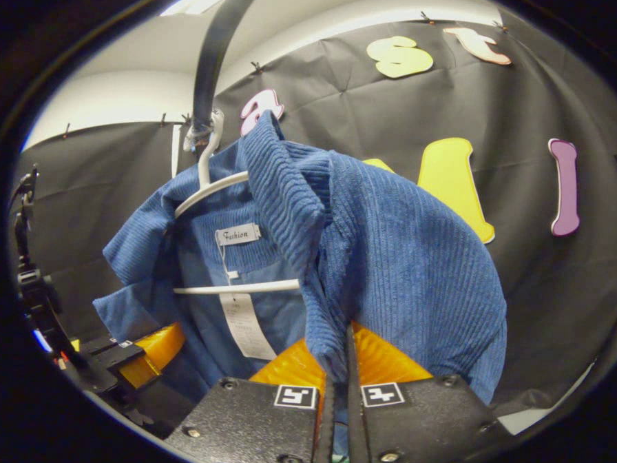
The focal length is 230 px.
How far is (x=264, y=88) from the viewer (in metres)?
0.703

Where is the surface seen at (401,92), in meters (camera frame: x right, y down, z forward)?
(0.247, -0.454, 0.469)

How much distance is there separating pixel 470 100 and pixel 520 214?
1.211 feet

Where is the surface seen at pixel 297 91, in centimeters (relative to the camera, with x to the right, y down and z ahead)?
(-5.8, -56.3, 64.2)

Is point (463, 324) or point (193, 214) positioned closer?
point (463, 324)

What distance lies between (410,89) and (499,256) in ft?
1.852

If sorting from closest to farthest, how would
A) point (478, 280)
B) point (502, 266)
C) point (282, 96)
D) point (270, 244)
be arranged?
1. point (478, 280)
2. point (270, 244)
3. point (502, 266)
4. point (282, 96)

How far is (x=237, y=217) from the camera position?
181 millimetres

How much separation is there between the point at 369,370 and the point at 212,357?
0.686 ft

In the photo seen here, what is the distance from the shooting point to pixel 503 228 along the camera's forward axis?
1.197 feet

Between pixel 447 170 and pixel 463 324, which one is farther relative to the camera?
pixel 447 170

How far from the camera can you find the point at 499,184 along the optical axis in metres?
0.364

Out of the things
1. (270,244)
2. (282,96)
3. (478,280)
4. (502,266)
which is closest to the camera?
(478,280)

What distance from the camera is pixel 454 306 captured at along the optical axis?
0.317 ft

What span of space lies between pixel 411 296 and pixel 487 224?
0.458 metres

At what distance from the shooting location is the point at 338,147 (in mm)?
574

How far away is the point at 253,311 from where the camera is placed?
0.179 m

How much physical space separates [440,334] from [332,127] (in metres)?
0.636

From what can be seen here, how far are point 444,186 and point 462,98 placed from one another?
30.9 centimetres

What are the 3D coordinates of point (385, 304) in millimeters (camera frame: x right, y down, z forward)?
(42, 46, 111)

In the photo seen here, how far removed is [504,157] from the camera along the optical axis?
34.6cm

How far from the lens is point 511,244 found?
1.156 feet

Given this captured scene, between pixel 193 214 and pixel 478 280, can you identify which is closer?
pixel 478 280
